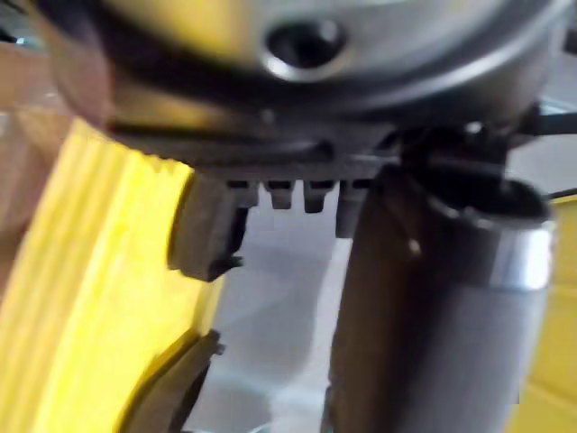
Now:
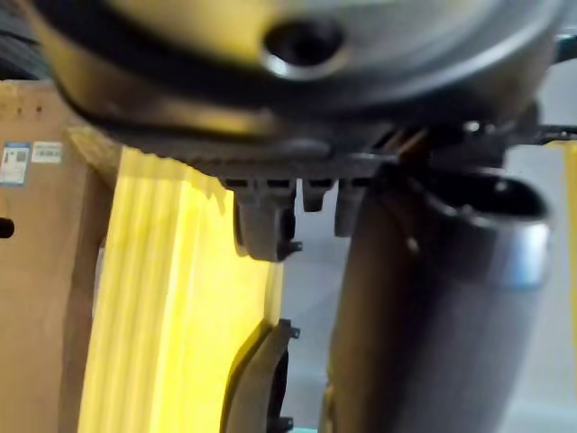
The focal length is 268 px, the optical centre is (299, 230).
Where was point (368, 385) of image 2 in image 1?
on the gripper
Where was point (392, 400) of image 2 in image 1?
on the gripper
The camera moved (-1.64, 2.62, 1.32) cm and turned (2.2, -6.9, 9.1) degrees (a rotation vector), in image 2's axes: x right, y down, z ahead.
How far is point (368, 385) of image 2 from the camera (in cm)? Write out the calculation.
Match in image 1: it moves with the camera, so can't triangulate
Depth by eye ≈ 6.0 cm
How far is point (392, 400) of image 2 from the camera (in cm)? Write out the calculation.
Match in image 1: it moves with the camera, so can't triangulate
Depth by eye ≈ 5.6 cm
